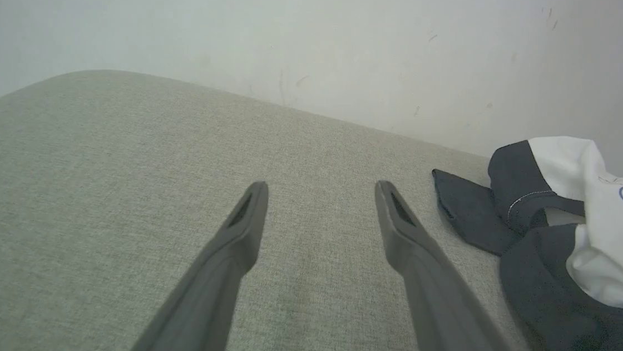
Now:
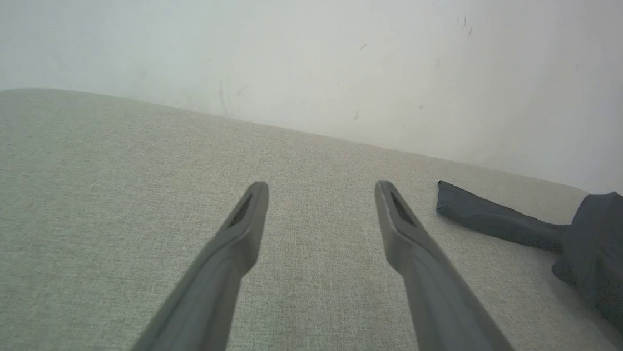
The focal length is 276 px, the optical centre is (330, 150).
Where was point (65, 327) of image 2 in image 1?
[149, 313]
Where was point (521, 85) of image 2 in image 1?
[607, 87]
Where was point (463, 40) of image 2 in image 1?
[545, 34]
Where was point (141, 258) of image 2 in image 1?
hidden
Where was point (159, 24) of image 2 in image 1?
[227, 11]
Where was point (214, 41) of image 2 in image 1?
[278, 29]
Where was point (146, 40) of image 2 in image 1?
[213, 27]
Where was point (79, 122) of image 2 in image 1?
[155, 104]
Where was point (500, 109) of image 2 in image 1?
[579, 113]
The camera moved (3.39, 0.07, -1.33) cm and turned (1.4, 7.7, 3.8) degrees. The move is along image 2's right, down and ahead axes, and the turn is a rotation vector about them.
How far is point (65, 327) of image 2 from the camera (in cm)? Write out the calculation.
In image 1: (149, 313)
Lens distortion: too large to triangulate
Depth by eye ≈ 13.8 cm
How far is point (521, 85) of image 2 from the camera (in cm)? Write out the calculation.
In image 1: (607, 87)
Lens distortion: too large to triangulate
Depth by eye ≈ 55.6 cm
